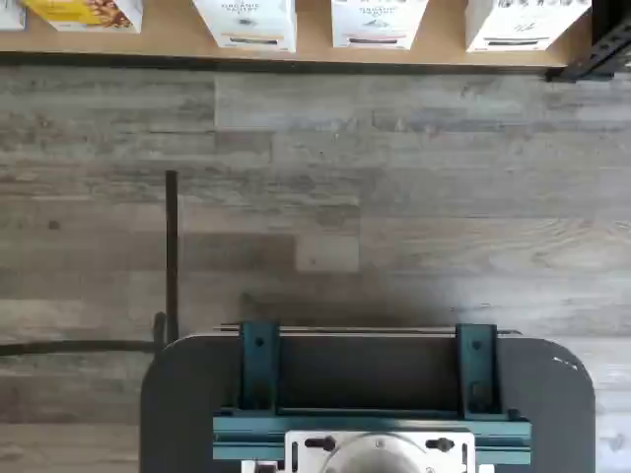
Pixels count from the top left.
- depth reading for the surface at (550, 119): 0.98 meters
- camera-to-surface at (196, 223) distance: 0.99 meters
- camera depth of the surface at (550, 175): 0.98 meters
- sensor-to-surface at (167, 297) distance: 0.99 meters
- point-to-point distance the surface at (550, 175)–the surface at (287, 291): 0.47 meters
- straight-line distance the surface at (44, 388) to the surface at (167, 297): 0.25 meters
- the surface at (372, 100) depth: 0.99 meters
